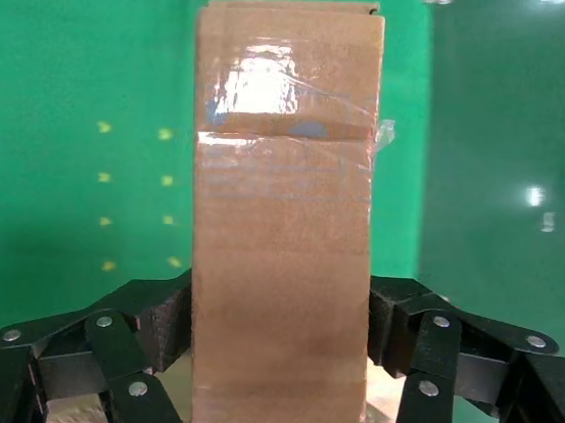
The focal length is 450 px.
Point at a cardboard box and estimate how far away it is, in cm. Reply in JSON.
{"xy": [289, 53], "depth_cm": 11.8}
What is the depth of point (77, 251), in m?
0.524
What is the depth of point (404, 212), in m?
0.587
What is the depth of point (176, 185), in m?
0.536
